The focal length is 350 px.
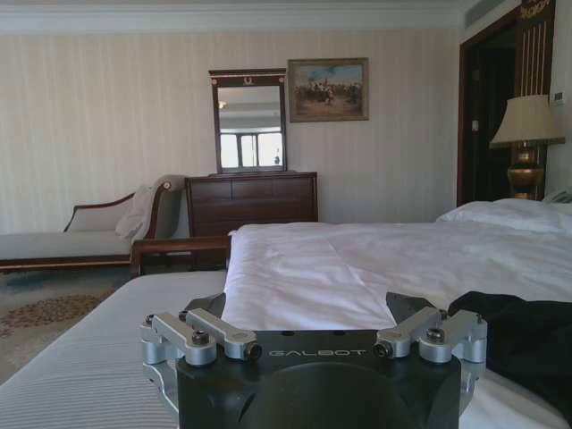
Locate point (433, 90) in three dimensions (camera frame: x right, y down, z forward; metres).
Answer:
(1.486, -1.301, 3.537)

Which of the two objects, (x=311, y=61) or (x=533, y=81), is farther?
(x=311, y=61)

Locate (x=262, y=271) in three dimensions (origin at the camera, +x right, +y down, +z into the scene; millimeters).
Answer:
(-65, 138, 935)

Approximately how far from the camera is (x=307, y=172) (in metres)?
3.083

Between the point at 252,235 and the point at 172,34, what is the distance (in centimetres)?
276.4

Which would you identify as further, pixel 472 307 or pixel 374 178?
pixel 374 178

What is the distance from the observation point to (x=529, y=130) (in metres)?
2.244

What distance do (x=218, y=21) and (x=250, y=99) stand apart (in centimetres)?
79.2

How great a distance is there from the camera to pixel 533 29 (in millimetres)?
2519

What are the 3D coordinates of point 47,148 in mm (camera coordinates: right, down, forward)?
(-2290, -677, 3350)

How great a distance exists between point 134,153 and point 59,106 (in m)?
0.803

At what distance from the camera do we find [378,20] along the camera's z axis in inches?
134.67

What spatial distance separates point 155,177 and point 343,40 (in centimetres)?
227.5

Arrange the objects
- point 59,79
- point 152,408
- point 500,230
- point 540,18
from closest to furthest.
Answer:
point 152,408
point 500,230
point 540,18
point 59,79

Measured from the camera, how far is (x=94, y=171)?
340.6 centimetres

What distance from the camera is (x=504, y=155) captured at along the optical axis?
3393 mm

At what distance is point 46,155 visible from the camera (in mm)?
3356

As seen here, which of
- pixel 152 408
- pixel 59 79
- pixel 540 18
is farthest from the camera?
pixel 59 79

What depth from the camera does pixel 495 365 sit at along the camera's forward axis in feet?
1.254

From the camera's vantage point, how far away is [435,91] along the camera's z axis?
3.539 meters

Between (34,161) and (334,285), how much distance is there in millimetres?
3686

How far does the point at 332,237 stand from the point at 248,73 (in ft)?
8.423

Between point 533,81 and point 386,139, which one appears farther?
point 386,139
